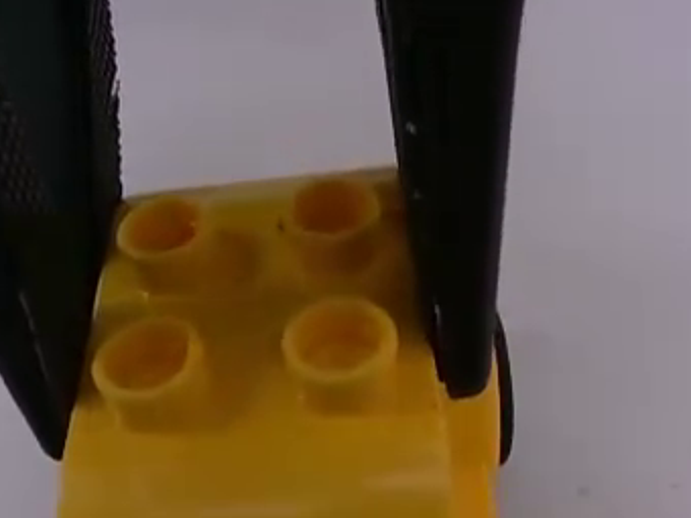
**In terms of depth, which comes first from the camera: the spot at pixel (673, 230) or the spot at pixel (269, 191)?**
The spot at pixel (269, 191) is the nearer one.

**Tell me how far into the scene the spot at pixel (253, 220) sits, measured from the camera. No need to be exact.**
Roughly 8 cm.

**The spot at pixel (336, 474) and the spot at pixel (11, 220): distance? No need to be exact.**
3 cm or so.

**Guess how far the spot at pixel (11, 220) is from the lens. No need to be exact.**
It's about 6 cm away.

